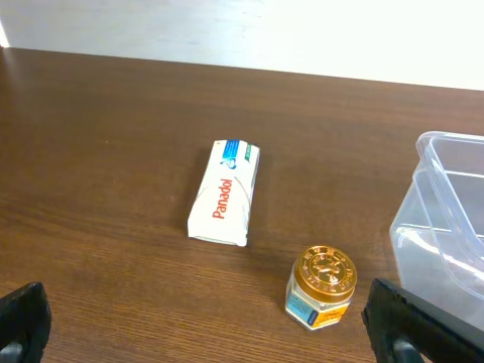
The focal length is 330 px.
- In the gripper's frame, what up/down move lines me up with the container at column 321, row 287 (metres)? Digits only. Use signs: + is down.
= 0.078
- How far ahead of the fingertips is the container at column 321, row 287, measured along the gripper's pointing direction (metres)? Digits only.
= 0.085
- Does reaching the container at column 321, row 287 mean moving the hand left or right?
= right
